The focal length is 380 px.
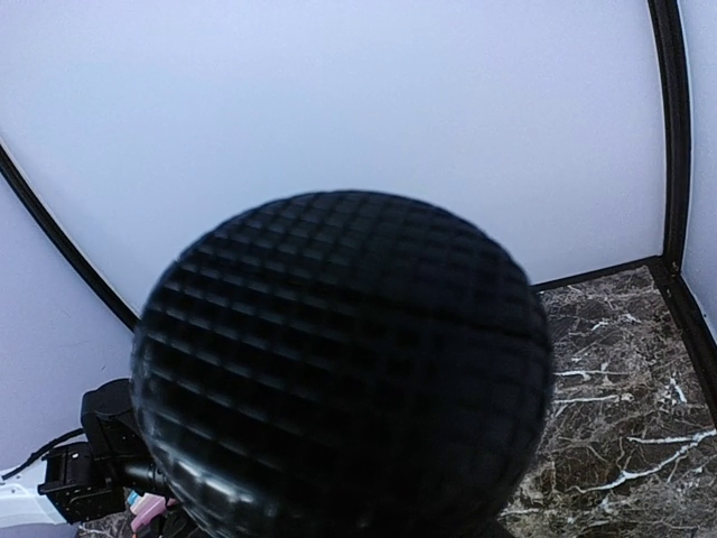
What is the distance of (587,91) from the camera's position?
1.277ft

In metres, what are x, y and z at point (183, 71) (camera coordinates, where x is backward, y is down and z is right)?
(-0.474, -0.290, -0.241)

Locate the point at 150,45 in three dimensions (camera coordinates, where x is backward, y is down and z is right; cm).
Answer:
(-45.0, -33.2, -29.3)

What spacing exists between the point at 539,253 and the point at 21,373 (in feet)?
3.455

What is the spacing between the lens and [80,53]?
1.517 ft

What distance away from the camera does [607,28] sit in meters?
0.330

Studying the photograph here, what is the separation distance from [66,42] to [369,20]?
1.682 ft

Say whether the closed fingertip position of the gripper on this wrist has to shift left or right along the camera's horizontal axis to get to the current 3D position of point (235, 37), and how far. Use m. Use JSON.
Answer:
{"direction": "left", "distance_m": 0.151}

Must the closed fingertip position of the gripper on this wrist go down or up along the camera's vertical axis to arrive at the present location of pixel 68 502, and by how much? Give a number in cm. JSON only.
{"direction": "down", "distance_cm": 17.2}

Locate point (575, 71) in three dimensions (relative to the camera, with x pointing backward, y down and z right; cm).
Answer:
(-37.7, -24.8, 28.3)

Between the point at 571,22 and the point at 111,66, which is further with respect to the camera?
the point at 111,66

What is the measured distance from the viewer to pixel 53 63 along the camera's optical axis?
0.476m

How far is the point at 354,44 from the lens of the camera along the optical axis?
1.378 feet

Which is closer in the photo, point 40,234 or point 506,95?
point 506,95

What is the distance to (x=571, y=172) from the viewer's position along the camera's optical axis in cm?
46.5

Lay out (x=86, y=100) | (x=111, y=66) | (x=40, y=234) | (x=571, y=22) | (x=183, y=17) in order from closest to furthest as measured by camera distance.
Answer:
(x=571, y=22), (x=183, y=17), (x=111, y=66), (x=86, y=100), (x=40, y=234)

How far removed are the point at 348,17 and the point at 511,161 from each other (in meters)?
0.285

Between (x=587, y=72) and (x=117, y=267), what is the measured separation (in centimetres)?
97.8

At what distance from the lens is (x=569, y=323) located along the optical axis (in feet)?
1.624

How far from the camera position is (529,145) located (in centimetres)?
45.8

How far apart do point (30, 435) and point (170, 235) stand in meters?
0.562

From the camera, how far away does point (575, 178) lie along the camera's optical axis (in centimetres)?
47.0

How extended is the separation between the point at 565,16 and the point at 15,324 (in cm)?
111.9

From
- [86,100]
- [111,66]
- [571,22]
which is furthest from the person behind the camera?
[86,100]

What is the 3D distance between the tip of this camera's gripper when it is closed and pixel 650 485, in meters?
0.418

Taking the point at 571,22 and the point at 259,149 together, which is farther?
the point at 259,149

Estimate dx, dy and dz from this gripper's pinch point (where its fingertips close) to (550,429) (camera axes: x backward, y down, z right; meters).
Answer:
(-0.303, 0.143, 0.247)
